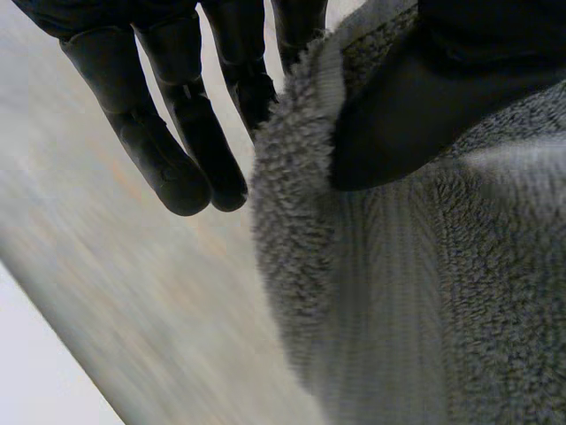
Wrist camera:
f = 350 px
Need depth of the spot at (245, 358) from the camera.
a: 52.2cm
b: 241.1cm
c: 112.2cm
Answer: a: 52.2cm
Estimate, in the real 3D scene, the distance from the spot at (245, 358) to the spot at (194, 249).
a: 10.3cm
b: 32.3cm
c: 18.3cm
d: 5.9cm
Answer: c: 18.3cm
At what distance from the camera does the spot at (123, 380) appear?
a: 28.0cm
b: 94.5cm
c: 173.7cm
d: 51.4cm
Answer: d: 51.4cm
